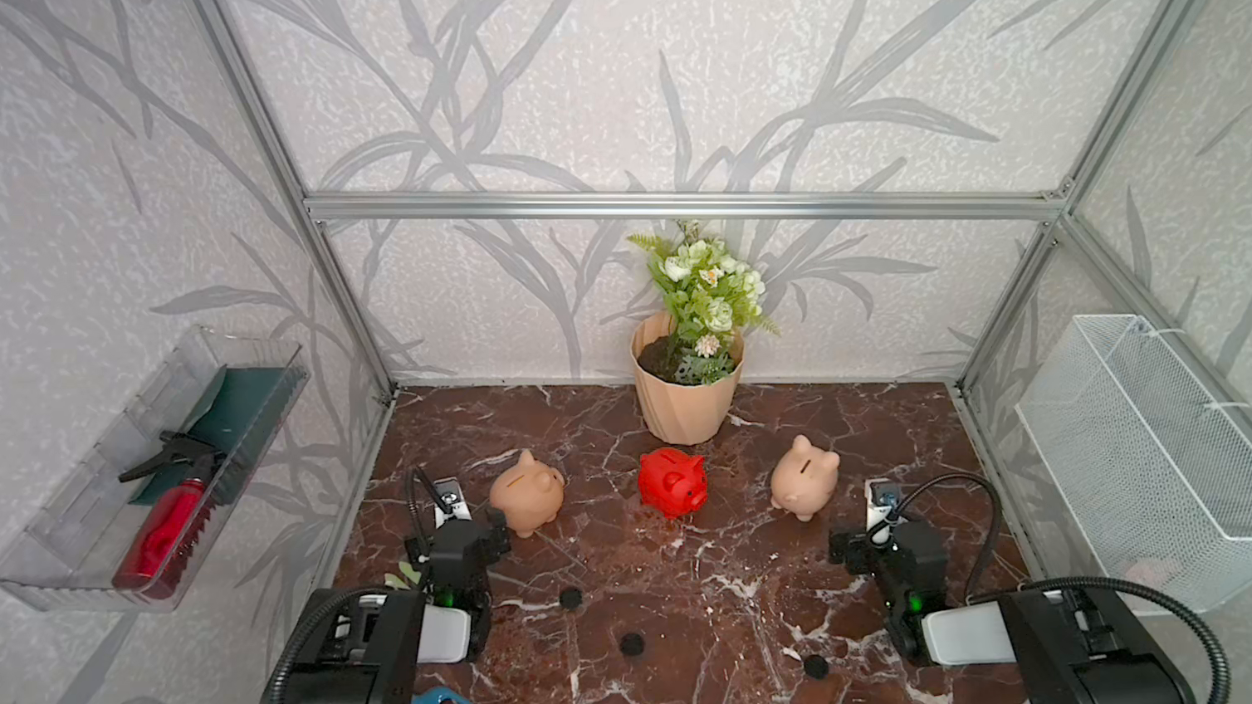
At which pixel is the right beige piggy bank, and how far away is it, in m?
(804, 477), 0.974 m
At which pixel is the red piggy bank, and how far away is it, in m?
(671, 482), 0.956 m
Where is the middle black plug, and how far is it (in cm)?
(632, 644), 89.9 cm
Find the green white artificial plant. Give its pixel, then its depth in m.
(705, 294), 0.932 m
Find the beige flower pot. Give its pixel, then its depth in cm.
(687, 386), 98.2 cm
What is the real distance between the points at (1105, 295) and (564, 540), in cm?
88.5
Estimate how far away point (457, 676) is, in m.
0.864
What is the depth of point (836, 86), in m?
0.852
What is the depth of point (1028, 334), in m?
1.096
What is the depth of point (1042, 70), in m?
0.835
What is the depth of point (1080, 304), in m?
0.968
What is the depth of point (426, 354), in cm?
121.9
